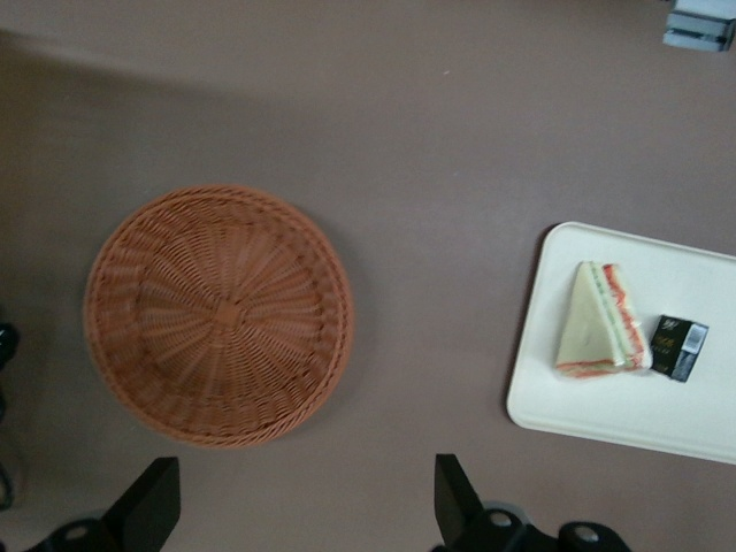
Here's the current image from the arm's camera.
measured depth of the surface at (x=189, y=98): 520 mm
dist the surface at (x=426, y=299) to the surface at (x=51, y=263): 452 mm
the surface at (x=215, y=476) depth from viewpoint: 560 mm
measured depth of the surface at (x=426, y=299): 556 mm
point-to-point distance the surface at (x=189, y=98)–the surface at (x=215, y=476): 463 mm
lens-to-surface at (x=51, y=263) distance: 527 mm
